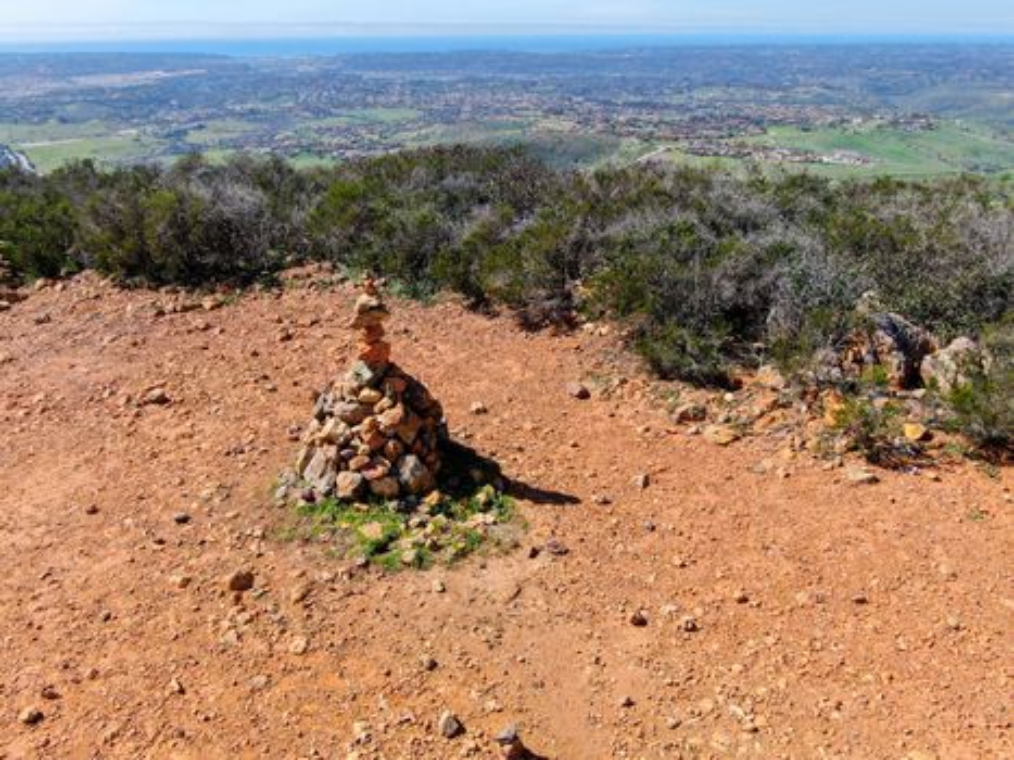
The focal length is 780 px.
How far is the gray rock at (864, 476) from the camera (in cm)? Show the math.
Endpoints: (845, 476), (878, 476)
Physical span ≈ 28.4 cm
Span in the image = 878 - 845 = 33 px
Depth = focal length · physical span / span in the image = 780 · 28.4 / 33 = 671.3 cm
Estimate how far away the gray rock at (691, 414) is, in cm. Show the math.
Endpoints: (672, 414), (707, 411)
Physical span ≈ 35.4 cm
Span in the image = √((707 - 672)² + (414 - 411)²) = 35 px
Depth = focal length · physical span / span in the image = 780 · 35.4 / 35 = 788.9 cm
